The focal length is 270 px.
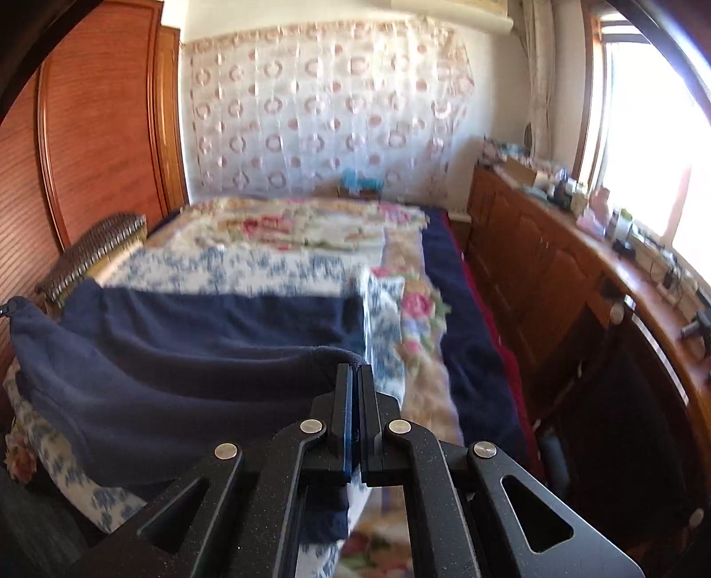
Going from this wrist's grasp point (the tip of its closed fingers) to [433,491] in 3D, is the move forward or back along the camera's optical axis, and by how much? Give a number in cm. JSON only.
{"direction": "back", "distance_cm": 7.9}

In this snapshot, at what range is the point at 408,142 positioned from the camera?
5.858 ft

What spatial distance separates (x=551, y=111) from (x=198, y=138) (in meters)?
2.735

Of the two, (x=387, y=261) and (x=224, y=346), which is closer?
(x=224, y=346)

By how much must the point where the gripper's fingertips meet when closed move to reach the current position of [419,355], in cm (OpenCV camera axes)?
(14.4, 7.7, 47.5)

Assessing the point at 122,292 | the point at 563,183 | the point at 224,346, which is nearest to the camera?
the point at 224,346

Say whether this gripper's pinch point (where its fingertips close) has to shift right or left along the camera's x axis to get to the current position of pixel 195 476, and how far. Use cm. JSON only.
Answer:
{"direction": "left", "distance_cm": 4.1}

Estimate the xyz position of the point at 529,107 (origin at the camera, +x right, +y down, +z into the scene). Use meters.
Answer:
(1.278, -1.432, 1.326)

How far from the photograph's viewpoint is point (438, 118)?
163.5cm

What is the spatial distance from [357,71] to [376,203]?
1124mm

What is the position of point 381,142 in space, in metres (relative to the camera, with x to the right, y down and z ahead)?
(0.200, -1.205, 1.811)

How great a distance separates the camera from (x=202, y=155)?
73.49 inches

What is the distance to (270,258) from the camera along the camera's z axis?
1.435 feet

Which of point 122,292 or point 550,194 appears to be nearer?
point 122,292

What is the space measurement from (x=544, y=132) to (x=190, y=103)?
274.3 cm

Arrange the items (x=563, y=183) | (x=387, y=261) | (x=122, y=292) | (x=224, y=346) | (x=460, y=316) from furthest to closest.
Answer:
(x=563, y=183), (x=387, y=261), (x=460, y=316), (x=122, y=292), (x=224, y=346)

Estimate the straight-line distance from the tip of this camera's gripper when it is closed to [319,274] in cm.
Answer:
29.4

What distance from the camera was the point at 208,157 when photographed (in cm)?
188.3

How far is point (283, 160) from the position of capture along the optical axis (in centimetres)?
192.1

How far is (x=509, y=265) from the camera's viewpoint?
142.5cm

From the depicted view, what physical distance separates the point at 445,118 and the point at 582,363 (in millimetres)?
1822

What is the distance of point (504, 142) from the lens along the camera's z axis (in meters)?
1.697

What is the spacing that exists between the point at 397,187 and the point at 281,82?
1.249 meters

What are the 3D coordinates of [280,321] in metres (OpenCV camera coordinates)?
(-0.087, 0.019, 0.322)

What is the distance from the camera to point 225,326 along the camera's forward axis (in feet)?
1.011

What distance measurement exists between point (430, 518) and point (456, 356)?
61.9 cm
